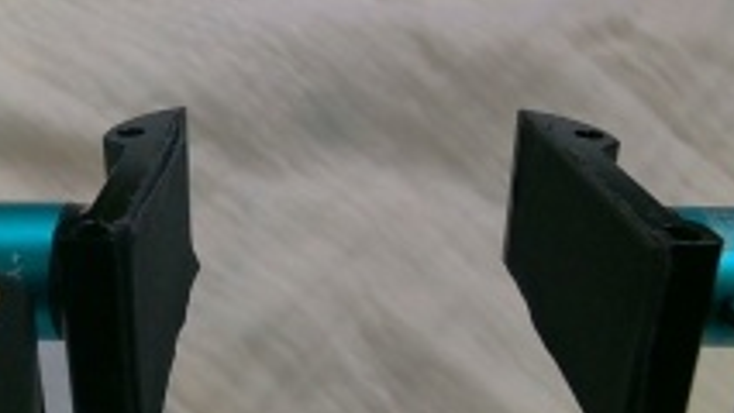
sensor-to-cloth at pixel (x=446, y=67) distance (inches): 8
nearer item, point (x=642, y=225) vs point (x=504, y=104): point (x=642, y=225)
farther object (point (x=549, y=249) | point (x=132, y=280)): point (x=549, y=249)
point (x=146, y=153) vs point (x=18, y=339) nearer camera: point (x=18, y=339)
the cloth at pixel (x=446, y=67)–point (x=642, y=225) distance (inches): 6
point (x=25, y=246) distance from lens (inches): 3
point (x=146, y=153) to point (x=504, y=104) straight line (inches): 6
